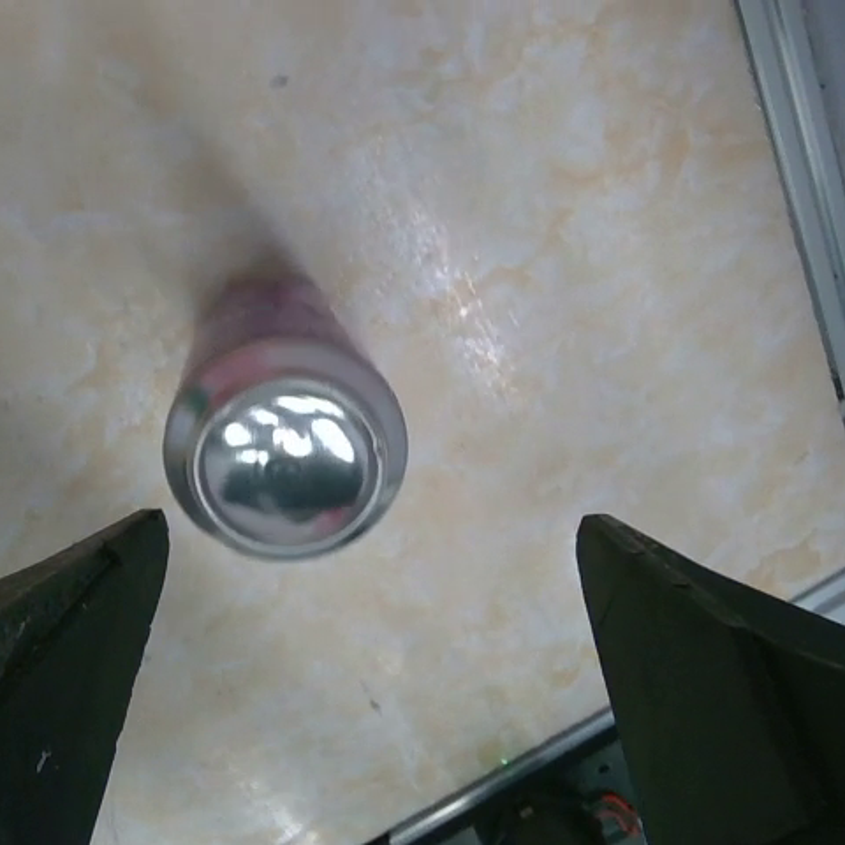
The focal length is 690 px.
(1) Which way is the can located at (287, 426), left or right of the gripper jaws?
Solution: left
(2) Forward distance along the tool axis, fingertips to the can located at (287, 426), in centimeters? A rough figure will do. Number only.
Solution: 3
